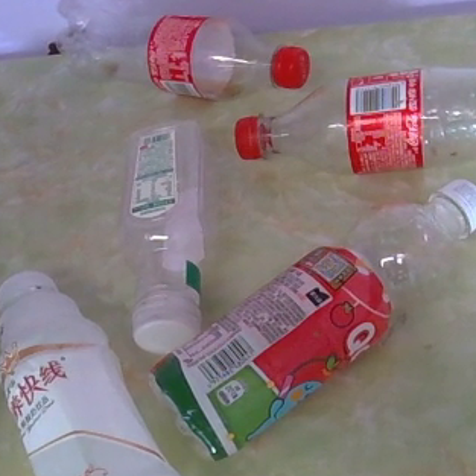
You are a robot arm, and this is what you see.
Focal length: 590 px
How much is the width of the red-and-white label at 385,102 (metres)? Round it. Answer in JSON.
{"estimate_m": 0.04}

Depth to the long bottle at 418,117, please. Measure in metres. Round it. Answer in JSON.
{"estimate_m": 0.36}

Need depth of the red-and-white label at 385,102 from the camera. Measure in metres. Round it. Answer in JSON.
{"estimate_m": 0.36}

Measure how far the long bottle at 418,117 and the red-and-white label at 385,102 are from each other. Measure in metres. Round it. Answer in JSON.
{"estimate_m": 0.02}

